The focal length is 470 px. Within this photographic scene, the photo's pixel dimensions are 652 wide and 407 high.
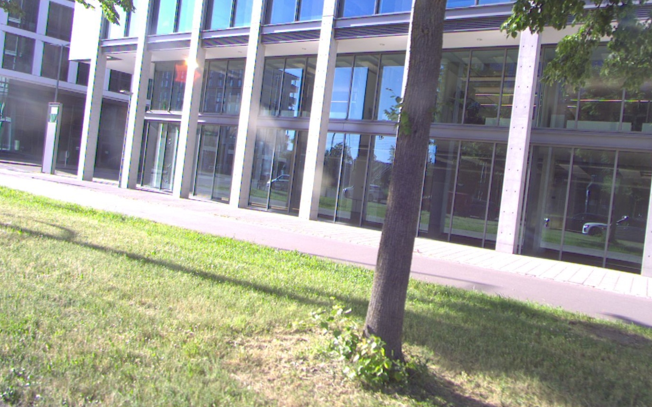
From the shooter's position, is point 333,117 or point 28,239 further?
point 333,117

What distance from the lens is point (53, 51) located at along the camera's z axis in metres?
43.2

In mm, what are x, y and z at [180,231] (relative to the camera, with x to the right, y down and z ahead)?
(-3411, 641, 11488)

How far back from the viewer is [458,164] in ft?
53.4

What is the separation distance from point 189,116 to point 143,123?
4.09 metres

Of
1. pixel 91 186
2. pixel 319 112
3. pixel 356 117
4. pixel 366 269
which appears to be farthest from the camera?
pixel 91 186

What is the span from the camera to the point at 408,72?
11.5 ft

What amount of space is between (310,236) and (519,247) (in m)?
6.93

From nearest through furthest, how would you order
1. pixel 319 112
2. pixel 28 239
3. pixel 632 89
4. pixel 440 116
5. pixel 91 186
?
pixel 440 116 → pixel 632 89 → pixel 28 239 → pixel 319 112 → pixel 91 186

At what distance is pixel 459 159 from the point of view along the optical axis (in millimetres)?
16248

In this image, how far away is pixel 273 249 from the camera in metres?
10.6

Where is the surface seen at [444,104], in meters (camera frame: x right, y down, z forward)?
(0.88, -0.71, 3.39)

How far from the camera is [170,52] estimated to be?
77.3 ft

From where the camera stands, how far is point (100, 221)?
11.4 metres

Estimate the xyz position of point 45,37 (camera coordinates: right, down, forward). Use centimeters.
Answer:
(-2394, -1384, 4248)

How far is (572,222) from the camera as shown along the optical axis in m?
14.0

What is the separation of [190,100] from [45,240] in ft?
50.0

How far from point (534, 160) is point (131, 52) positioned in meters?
20.5

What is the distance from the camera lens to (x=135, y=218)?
13154mm

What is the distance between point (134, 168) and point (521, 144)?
19.1 metres

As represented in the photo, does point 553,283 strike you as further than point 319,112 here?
No

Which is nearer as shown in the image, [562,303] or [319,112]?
[562,303]

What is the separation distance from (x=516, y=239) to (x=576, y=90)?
27.5 ft
